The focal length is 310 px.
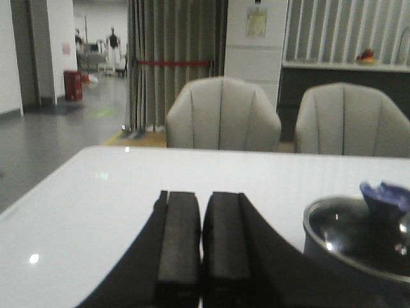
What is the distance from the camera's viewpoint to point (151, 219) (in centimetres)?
9.0

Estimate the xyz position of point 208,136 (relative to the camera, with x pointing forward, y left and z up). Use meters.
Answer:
(1.385, -0.013, 0.012)

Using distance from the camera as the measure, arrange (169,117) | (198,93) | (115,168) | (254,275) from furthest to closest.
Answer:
(198,93) → (169,117) → (115,168) → (254,275)

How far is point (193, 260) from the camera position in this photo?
7.8cm

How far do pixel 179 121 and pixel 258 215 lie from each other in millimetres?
1216

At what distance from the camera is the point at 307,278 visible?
2.56 inches

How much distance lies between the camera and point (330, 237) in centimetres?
35.3

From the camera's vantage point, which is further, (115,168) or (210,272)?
(115,168)

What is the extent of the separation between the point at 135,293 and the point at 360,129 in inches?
57.11

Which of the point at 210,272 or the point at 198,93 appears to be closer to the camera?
the point at 210,272

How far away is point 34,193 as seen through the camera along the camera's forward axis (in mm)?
614

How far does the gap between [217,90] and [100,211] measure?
3.104 ft

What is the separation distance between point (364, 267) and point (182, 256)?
0.290 meters

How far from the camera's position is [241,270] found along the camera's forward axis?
7.7cm

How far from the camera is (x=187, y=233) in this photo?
0.284ft

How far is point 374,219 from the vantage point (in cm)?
35.9

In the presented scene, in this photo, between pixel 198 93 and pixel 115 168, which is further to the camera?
pixel 198 93

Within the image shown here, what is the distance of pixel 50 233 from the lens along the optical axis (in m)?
0.487

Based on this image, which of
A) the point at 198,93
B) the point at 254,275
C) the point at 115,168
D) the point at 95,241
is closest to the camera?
the point at 254,275

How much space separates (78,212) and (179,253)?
1.732 ft

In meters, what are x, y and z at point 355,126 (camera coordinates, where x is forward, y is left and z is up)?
(1.351, -0.642, 0.058)

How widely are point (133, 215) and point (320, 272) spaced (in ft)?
1.682

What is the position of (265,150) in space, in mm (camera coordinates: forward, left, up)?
(1311, -250, -45)
